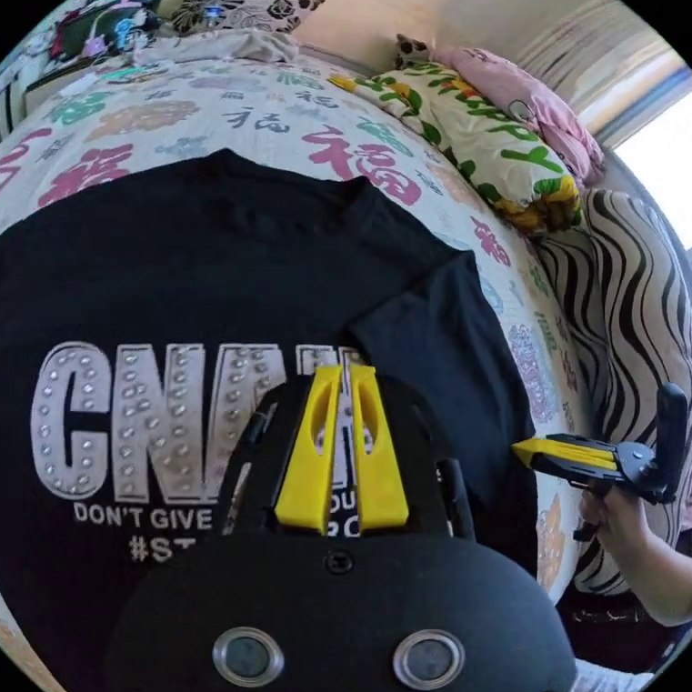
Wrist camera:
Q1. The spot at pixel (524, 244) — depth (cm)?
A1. 69.6 centimeters

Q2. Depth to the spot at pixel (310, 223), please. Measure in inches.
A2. 9.9 inches

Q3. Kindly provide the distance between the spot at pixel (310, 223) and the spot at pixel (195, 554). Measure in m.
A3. 0.274 meters

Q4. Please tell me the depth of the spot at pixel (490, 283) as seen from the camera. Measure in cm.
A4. 41.0 centimeters

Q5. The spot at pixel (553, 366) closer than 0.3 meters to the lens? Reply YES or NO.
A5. NO

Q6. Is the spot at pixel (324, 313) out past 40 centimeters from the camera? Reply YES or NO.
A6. NO

